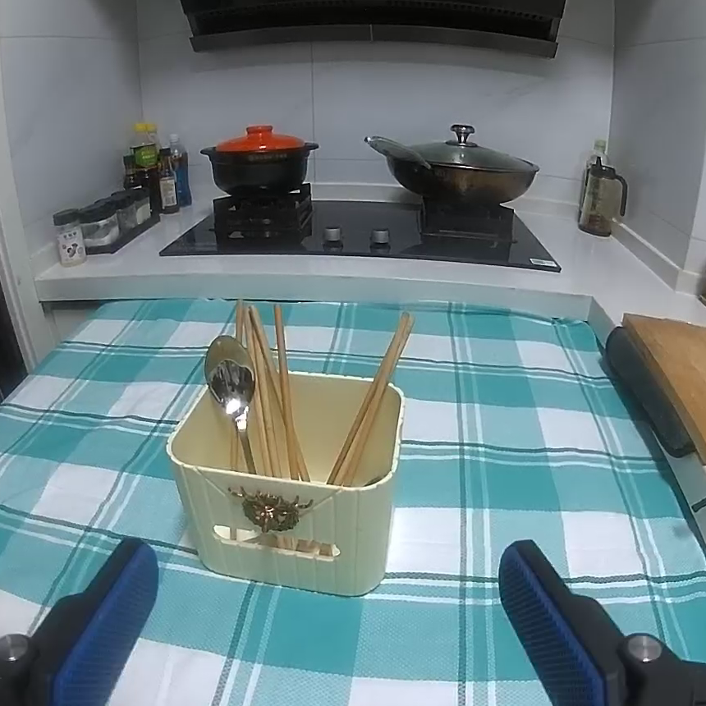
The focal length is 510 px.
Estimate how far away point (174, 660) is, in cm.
32.8
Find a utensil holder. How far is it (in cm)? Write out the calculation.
Position in the image: (272, 529)
Edge pixels: (172, 466), (393, 491)
Size in the image = √((393 − 172)² + (491 − 466)²) = 222 px
Real size ≈ 14.8 cm
Depth = focal length × real size / size in the image = 510 × 14.8 / 222 = 34.0 cm
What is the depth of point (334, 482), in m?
0.40
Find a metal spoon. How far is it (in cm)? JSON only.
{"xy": [231, 381], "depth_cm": 40.1}
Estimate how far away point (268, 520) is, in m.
0.34
